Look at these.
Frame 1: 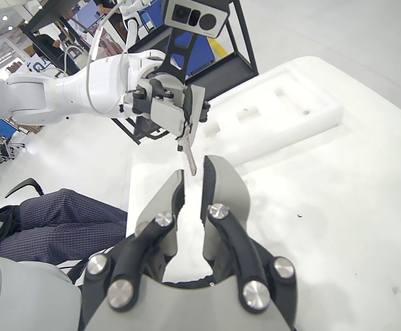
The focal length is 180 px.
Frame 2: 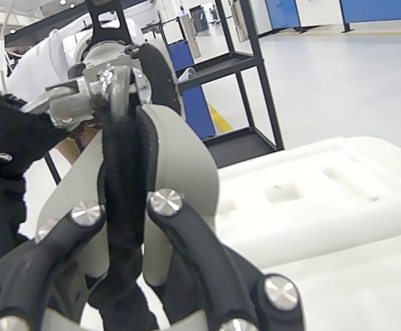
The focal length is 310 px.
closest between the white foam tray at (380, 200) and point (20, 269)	point (20, 269)
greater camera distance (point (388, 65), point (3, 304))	point (388, 65)
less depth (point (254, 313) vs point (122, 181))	point (254, 313)
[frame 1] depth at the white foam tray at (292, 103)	15 inches
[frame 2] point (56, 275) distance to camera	3 inches
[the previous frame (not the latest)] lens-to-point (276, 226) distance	11 inches
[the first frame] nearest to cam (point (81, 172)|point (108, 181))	point (108, 181)
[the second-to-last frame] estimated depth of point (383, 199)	10 inches
